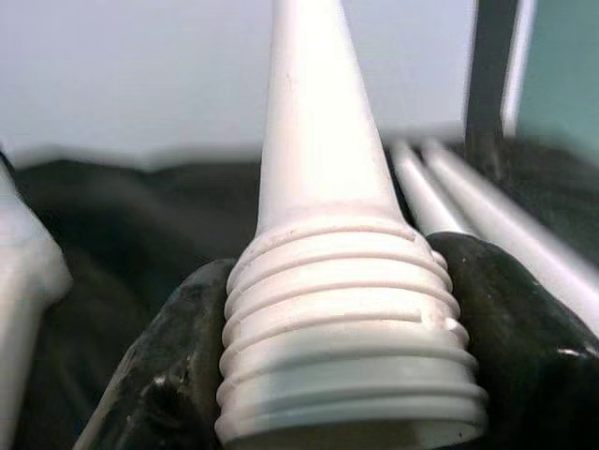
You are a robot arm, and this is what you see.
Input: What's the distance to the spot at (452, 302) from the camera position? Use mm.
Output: 64 mm
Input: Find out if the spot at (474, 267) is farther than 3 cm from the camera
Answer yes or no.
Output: Yes
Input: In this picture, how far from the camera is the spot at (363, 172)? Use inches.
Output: 3.3 in
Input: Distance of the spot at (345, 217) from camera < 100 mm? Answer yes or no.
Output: Yes
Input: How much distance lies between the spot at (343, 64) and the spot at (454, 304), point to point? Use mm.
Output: 78 mm
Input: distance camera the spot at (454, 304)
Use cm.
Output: 6.4 cm
